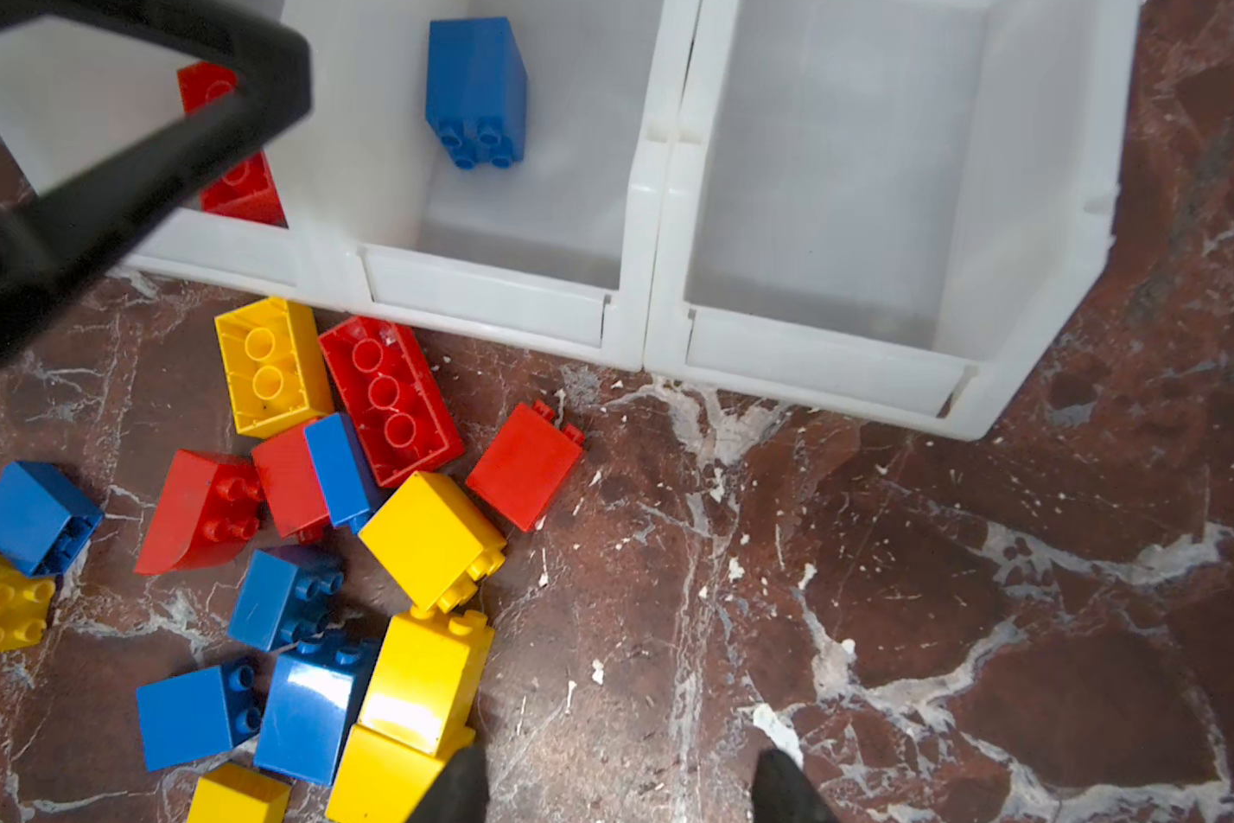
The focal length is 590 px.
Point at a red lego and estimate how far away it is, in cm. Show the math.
Pixel: (377, 363)
Opposite edges: (349, 413), (432, 376)
Apparent span = sqrt((432 - 349)**2 + (413 - 376)**2) = 91 px
Actual span ~ 3.6 cm
Depth = focal length * actual span / apparent span = 590 * 3.6 / 91 = 23.3 cm
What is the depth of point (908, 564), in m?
0.229
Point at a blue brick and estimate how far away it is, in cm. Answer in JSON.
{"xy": [37, 518], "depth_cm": 25.2}
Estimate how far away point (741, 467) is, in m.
0.238
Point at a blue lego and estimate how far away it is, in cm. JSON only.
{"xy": [474, 64], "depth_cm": 22.6}
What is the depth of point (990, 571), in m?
0.226
